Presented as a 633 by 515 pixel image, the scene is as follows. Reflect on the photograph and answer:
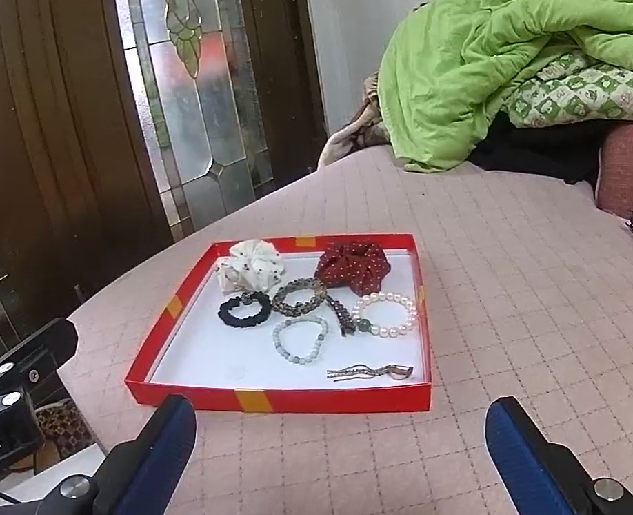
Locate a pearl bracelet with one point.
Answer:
(385, 314)

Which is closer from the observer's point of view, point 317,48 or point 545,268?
point 545,268

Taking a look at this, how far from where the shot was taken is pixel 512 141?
732mm

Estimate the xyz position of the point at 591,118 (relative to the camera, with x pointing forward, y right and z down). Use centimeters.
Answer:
(61.3, 48.5, -25.9)

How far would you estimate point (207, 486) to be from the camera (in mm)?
283

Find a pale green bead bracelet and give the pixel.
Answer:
(300,339)

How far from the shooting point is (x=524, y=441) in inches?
3.38

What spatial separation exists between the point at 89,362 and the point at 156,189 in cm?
62.8

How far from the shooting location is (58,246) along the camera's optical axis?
0.835 m

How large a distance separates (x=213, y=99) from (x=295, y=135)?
306mm

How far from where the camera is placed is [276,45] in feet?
3.716

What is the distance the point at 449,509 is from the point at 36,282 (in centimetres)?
93.3

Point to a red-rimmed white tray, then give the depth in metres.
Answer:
(278, 401), 0.318 metres

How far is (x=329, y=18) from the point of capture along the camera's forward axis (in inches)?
46.72

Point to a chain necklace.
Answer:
[372, 372]

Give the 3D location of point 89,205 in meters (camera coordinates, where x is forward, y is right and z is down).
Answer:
(0.868, -0.521, -0.125)

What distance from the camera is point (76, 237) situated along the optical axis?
2.828 feet

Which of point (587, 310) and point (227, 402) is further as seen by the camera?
point (587, 310)

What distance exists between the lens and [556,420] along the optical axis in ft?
0.912

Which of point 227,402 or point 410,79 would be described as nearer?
point 227,402
